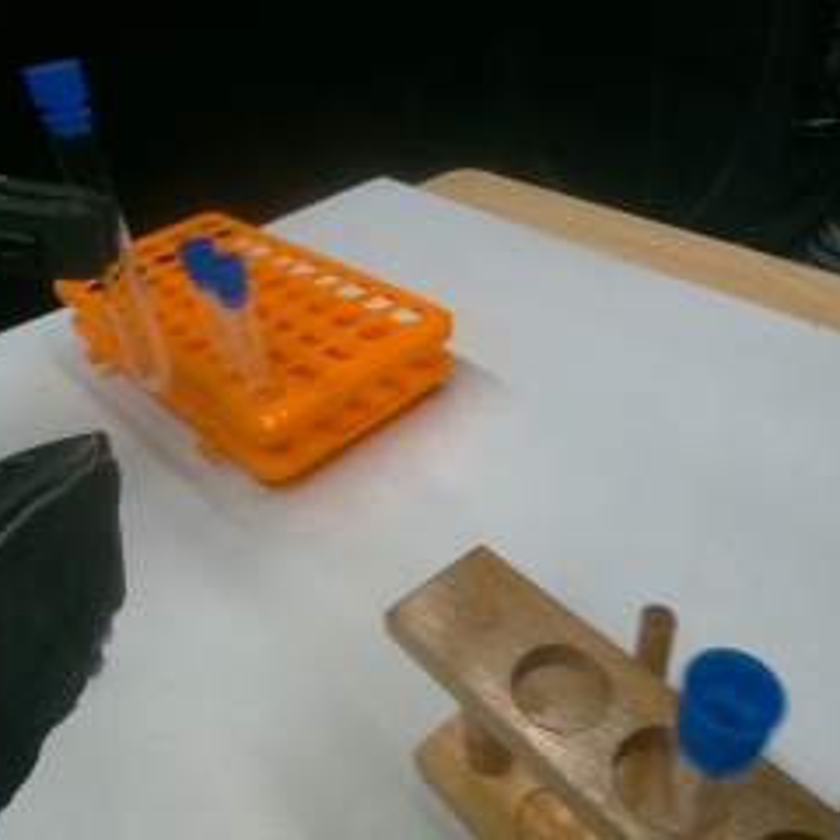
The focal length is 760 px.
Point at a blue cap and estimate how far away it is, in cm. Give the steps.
Pixel: (729, 712)
Opposite edges: (697, 767), (752, 658)
Apparent span = √((752 - 697)² + (767 - 658)²) = 122 px
True span ≈ 2.1 cm
Depth = focal length × true span / apparent span = 760 × 2.1 / 122 = 13.1 cm
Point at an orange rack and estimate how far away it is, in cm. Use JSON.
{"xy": [358, 334], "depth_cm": 38.2}
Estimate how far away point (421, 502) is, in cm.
34.9
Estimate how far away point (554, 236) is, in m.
0.549
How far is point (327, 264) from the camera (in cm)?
44.4
